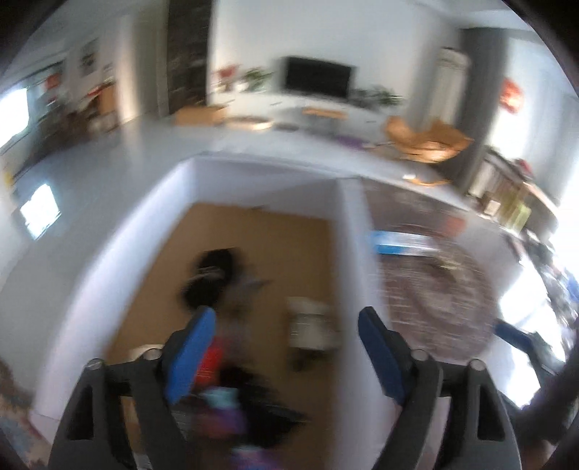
Tell me the distance between the camera and the surface at [122, 241]. [mm]
=> 239 millimeters
Is the surface at [312, 147] in excess of 4100 millimeters from the lens?
=> no
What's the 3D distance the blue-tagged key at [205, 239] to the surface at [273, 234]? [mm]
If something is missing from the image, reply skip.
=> skip
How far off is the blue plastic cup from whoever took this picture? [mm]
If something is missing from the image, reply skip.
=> skip
How far apart are the round patterned mat at [438, 286] and the surface at [180, 342] in real space, point to point? [mm]
If something is missing from the image, reply skip.
=> 412 millimeters
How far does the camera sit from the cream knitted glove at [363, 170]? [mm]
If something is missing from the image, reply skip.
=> skip
